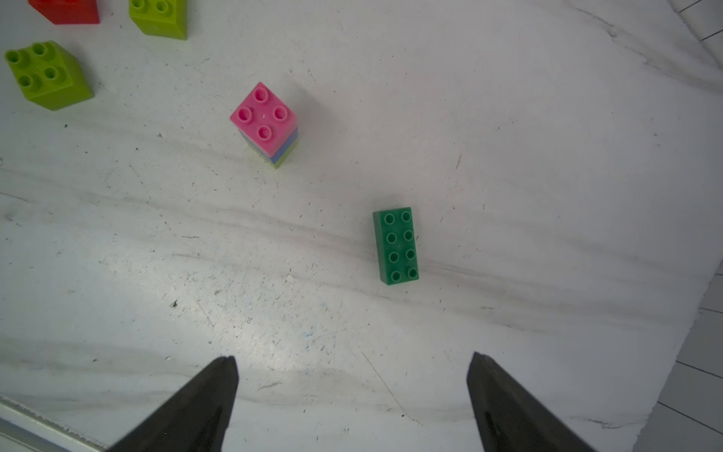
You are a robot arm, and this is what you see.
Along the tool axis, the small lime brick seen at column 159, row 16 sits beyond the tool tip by 17.4 cm.
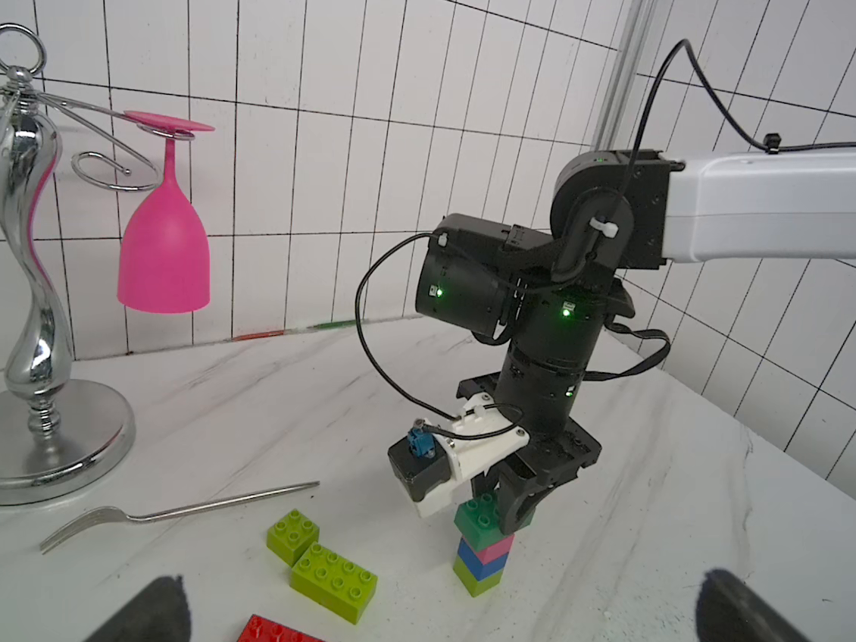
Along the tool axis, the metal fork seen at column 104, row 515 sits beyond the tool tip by 24.6 cm.
